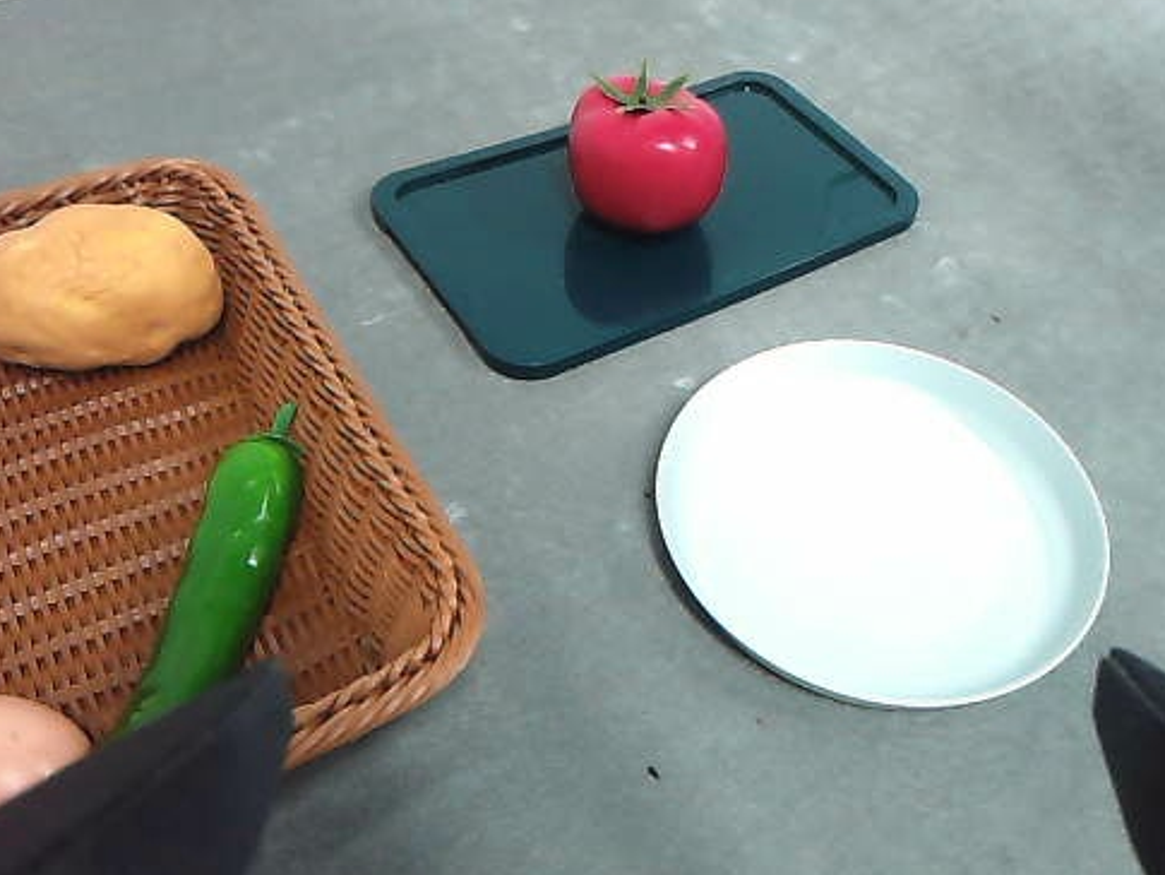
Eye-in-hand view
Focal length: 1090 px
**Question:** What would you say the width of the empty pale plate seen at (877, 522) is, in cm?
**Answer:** Something like 18.8cm.

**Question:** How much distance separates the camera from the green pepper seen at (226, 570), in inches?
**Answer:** That's 14.8in.

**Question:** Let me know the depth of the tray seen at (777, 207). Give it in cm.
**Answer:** I'd say 60.0cm.

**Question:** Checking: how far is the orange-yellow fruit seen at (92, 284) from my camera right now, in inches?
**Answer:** The orange-yellow fruit seen at (92, 284) sits about 16.6in away.

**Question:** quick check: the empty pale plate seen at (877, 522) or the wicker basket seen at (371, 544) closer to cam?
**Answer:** The wicker basket is in front.

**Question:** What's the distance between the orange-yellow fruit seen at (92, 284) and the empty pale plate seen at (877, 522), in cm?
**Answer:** About 32.6cm, straight-line.

